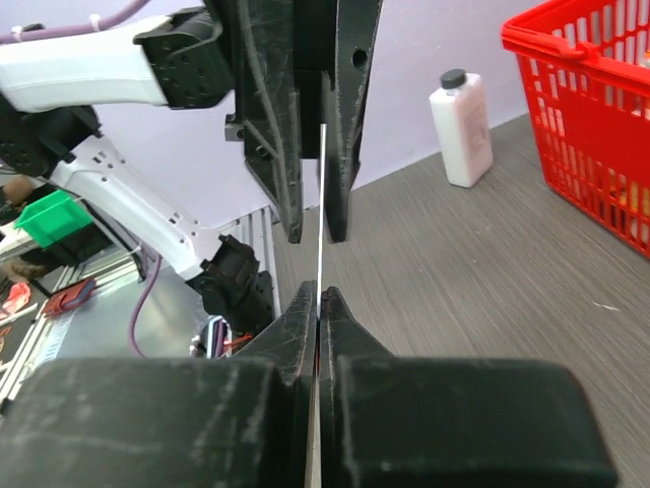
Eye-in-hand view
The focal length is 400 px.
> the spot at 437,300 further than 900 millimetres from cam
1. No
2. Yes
1
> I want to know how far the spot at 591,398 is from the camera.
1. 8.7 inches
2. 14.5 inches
2
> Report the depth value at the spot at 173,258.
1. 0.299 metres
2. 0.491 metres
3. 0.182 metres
2
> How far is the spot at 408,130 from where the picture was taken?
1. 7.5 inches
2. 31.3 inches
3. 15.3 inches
2
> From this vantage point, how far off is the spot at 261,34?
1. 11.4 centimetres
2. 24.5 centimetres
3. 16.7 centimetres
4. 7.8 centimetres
3
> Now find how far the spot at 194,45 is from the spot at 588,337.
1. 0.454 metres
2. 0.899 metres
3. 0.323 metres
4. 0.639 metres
1
